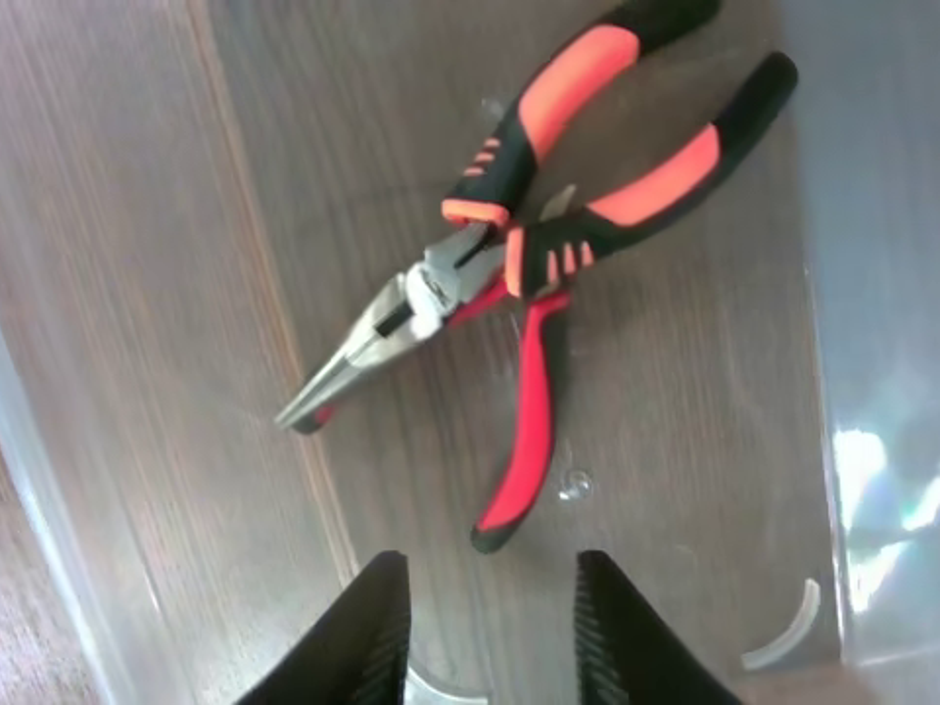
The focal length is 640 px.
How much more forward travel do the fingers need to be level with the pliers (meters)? 0.088
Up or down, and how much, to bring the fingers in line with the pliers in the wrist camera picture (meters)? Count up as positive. +0.024
